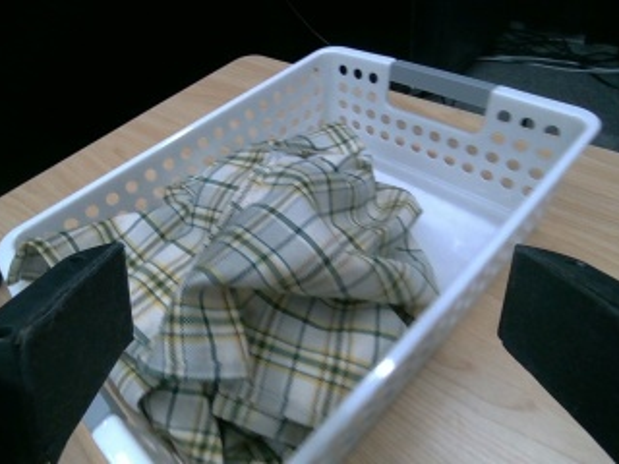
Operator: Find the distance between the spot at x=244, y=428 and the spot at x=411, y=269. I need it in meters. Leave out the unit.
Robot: 0.106
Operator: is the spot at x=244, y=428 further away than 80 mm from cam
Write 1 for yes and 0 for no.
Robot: 1
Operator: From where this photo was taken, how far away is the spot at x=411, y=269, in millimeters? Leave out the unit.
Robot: 208
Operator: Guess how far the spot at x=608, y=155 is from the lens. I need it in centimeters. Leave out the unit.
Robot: 34.9
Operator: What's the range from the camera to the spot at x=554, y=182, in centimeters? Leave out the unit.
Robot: 21.8
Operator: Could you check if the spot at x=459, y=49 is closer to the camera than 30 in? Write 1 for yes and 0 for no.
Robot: 0
